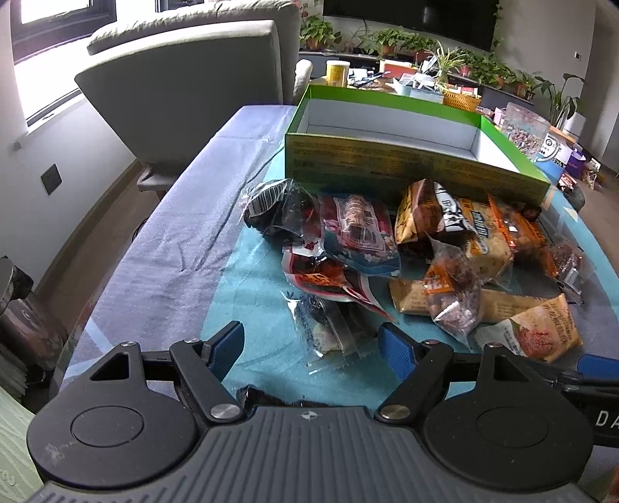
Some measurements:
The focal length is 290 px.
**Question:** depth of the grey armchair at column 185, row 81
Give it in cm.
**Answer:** 55.8 centimeters.

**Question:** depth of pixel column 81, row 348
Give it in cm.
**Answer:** 15.3 centimeters.

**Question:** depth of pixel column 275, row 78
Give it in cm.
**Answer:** 58.2 centimeters.

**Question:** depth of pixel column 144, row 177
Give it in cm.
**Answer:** 93.1 centimeters.

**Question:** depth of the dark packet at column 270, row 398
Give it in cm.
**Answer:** 13.7 centimeters.

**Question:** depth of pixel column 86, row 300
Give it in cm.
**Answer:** 75.9 centimeters.

